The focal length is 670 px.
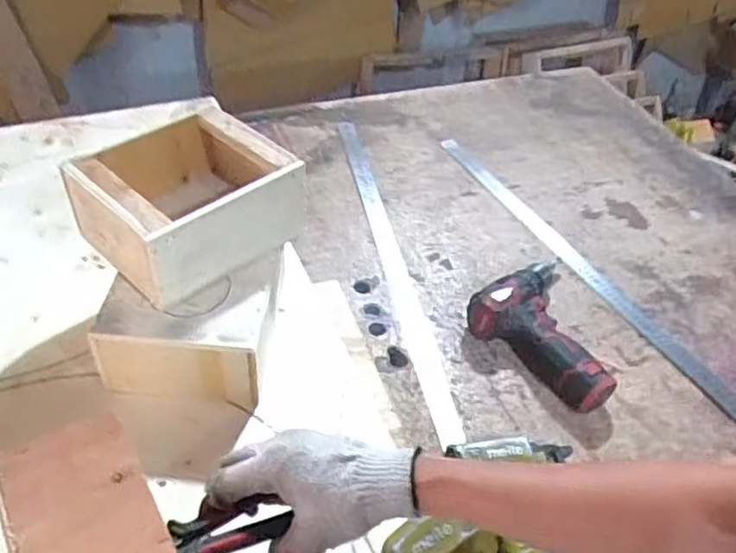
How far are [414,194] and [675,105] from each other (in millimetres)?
1397

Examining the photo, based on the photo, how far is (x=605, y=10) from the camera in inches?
75.60

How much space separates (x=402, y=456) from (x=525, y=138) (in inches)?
31.23

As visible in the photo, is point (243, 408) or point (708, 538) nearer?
point (708, 538)

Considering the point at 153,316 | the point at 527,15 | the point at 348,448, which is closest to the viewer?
the point at 348,448

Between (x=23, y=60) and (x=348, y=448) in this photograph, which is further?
(x=23, y=60)

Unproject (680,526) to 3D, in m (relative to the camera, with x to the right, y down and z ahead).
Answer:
(0.198, 0.158, 0.422)

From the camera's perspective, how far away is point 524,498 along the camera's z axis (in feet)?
1.49

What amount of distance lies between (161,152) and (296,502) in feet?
1.51

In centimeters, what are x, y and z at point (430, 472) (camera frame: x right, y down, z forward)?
(4.5, 14.0, 47.8)

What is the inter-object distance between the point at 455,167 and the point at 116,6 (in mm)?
970

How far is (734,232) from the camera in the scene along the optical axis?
96.8 centimetres

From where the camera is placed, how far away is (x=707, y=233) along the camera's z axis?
3.180 ft

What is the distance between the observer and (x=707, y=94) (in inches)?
78.02

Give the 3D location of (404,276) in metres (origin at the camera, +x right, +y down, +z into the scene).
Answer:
(0.050, 0.001, 0.901)

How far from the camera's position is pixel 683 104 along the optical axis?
201.2cm

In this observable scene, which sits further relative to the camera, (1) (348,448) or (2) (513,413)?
(2) (513,413)

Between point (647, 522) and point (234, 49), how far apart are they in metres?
1.56

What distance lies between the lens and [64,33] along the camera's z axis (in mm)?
1496

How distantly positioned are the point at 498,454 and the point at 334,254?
377 mm

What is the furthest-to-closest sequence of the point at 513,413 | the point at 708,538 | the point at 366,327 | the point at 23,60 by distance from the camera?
the point at 23,60 → the point at 366,327 → the point at 513,413 → the point at 708,538

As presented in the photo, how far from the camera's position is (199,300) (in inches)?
26.98

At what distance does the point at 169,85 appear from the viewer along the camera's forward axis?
167.9 cm
